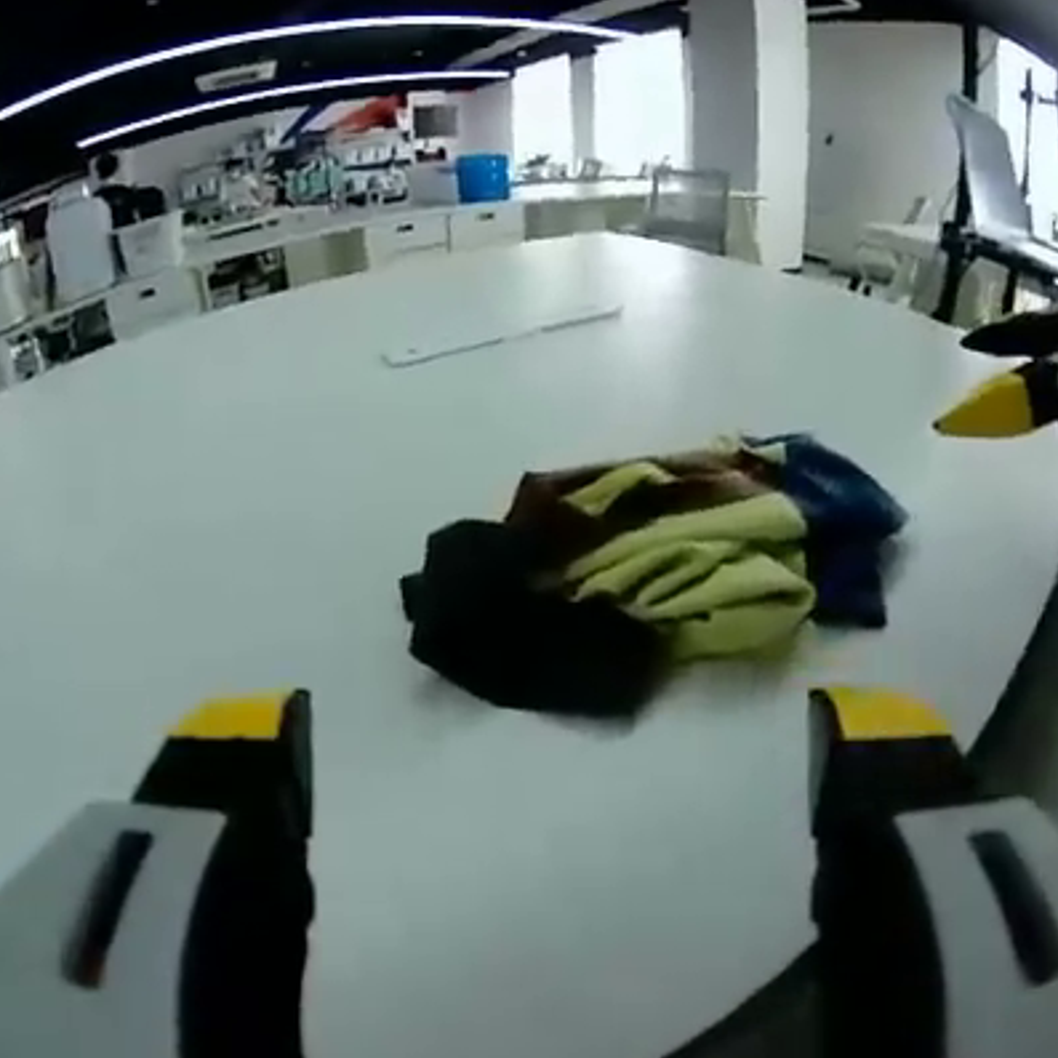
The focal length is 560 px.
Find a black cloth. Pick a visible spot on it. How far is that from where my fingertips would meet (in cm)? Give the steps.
Where the fingertips would meet: pixel (543, 676), depth ≈ 12.4 cm
Black cloth: pixel (526, 648), depth ≈ 23.7 cm
Ahead = object depth - fingertip depth = 23.7 - 12.4 = 11.3 cm
Right of the fingertips ≈ -1.0 cm
Down from the fingertips ≈ 3.2 cm
Straight-line distance = sqrt(ahead^2 + right^2 + down^2) = sqrt(11.3^2 + (-1.0)^2 + 3.2^2) = 11.8 cm
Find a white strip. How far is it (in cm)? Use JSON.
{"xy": [414, 75], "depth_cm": 588.0}
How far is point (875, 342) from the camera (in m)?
0.62
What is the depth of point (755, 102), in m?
3.70
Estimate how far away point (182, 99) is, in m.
4.35
